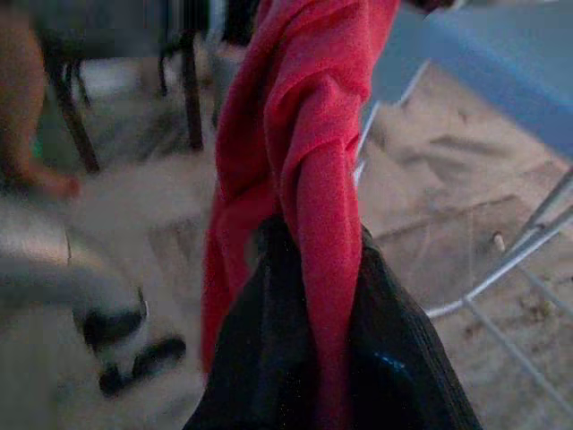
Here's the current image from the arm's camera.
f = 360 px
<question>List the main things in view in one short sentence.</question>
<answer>A red cloth, black gripper jaws, a white metal rack, a person's bare foot, dark furniture legs and a sandy-coloured floor covering are in view.</answer>
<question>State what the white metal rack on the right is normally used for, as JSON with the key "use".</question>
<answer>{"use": "hanging laundry to dry"}</answer>
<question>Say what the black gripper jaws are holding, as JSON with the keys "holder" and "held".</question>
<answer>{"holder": "black gripper jaws", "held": "red cloth"}</answer>
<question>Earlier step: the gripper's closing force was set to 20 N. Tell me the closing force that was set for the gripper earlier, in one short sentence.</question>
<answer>The gripper's closing force was set to 20 N.</answer>
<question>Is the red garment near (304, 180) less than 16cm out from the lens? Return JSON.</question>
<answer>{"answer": true}</answer>
